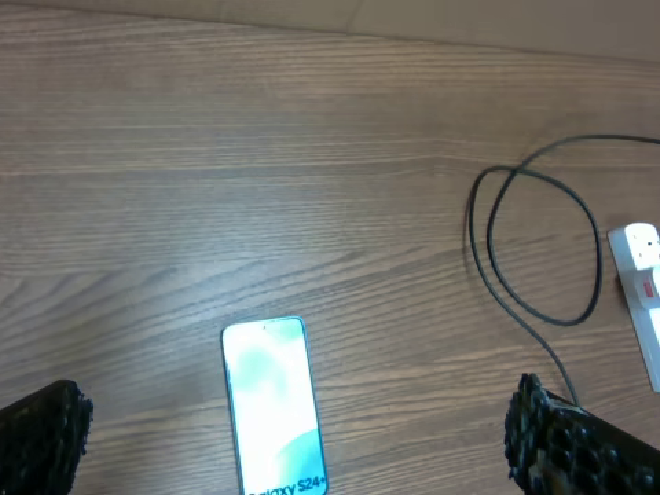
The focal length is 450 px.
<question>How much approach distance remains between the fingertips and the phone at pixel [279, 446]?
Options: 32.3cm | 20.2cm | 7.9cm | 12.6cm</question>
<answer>20.2cm</answer>
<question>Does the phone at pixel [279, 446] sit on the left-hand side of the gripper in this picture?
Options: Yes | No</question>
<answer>Yes</answer>
